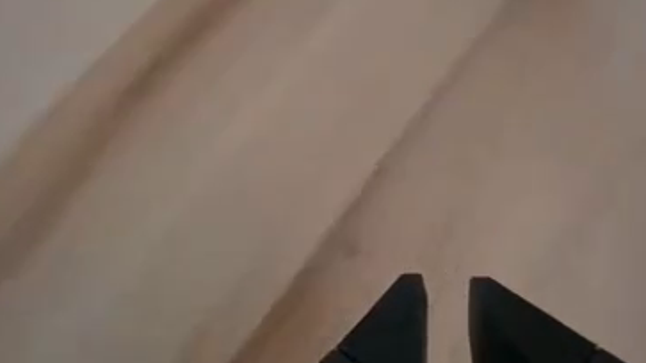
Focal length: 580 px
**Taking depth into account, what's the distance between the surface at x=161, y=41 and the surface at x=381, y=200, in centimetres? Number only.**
9.2

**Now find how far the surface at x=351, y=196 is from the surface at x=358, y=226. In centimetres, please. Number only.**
1.1

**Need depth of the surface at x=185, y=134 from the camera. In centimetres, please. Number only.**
19.7

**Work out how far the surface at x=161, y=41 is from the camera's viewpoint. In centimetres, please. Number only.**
20.4

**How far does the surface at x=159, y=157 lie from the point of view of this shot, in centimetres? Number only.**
19.4

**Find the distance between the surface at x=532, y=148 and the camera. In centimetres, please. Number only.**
20.9

